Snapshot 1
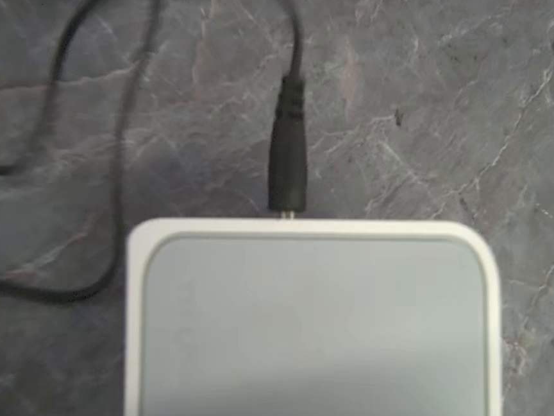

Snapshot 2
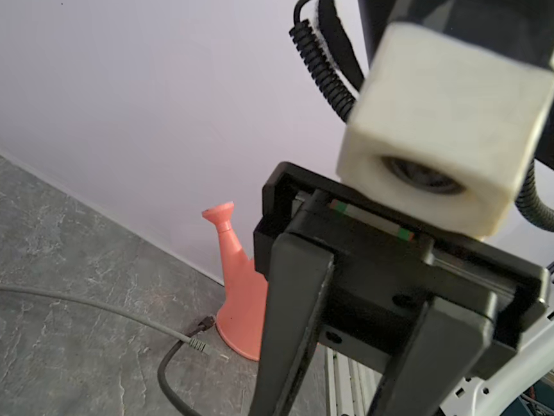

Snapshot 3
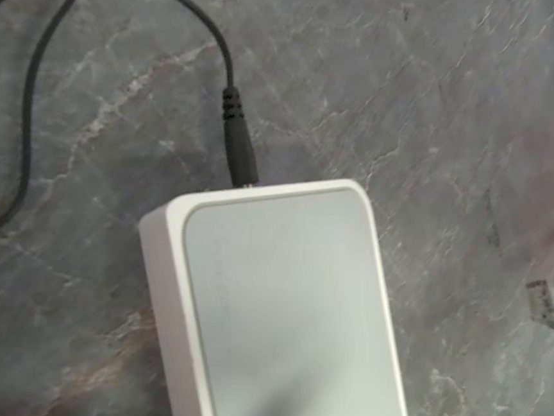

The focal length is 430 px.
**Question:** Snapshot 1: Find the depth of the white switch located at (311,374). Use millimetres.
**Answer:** 73 millimetres

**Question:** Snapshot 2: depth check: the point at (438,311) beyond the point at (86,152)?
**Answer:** no

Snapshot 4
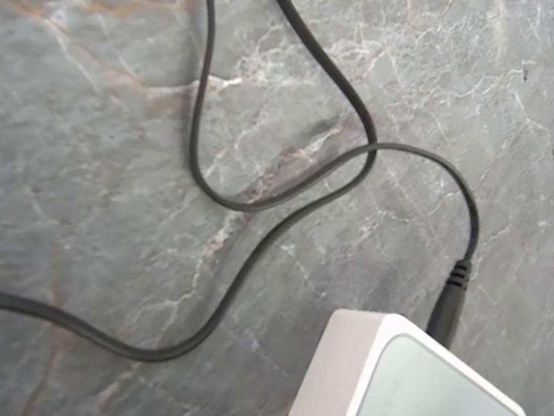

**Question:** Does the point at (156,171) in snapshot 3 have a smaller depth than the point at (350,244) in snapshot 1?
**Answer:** no

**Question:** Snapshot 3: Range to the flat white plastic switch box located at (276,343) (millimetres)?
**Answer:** 115 millimetres

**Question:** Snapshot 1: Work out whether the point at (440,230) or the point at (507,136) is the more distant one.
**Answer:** the point at (507,136)

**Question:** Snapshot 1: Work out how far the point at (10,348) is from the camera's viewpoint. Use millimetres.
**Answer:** 103 millimetres

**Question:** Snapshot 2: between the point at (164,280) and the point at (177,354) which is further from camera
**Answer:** the point at (164,280)

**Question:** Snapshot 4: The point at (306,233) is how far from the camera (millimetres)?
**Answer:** 119 millimetres

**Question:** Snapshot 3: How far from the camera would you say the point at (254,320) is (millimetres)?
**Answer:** 112 millimetres

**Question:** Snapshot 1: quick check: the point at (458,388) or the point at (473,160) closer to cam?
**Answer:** the point at (458,388)

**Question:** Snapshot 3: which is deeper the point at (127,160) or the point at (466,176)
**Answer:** the point at (466,176)

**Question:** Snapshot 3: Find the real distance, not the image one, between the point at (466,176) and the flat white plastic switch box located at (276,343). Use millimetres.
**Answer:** 148 millimetres

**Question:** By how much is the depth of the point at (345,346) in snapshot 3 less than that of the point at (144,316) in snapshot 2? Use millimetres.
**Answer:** 374 millimetres

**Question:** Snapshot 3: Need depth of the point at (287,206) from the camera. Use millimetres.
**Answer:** 124 millimetres

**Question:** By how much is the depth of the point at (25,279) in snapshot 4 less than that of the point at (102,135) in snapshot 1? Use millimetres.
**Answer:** 37 millimetres

